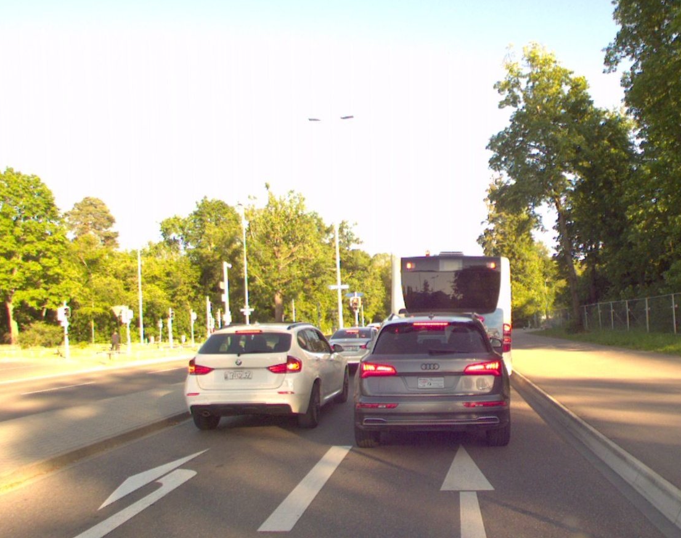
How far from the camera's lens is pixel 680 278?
2498 centimetres

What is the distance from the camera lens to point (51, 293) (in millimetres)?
75909

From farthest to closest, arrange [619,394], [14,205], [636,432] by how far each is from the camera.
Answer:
[14,205]
[619,394]
[636,432]

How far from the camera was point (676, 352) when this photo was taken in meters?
16.6

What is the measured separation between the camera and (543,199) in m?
39.2

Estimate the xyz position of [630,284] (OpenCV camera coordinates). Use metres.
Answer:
(19.43, 0.96, 37.20)

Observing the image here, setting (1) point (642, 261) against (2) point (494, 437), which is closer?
(2) point (494, 437)

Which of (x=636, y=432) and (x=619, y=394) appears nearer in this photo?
(x=636, y=432)

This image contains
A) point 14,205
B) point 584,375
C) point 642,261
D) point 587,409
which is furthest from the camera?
point 14,205

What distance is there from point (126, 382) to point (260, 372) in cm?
1121

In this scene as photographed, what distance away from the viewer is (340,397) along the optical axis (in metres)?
11.3

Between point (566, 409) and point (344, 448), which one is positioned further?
point (566, 409)

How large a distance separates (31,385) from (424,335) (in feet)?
51.6

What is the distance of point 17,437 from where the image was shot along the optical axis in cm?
830

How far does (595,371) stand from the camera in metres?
13.1

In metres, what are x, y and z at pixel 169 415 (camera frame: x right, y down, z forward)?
(-2.58, 2.31, 9.86)

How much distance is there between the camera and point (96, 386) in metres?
17.5

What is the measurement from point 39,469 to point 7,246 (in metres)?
73.7

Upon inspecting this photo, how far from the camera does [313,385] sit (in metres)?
8.84

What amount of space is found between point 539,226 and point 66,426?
38.7 m

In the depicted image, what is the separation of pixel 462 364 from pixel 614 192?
35247mm

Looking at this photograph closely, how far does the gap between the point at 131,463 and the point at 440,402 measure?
3510mm

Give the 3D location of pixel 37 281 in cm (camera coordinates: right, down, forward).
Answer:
(-3632, 194, 8148)
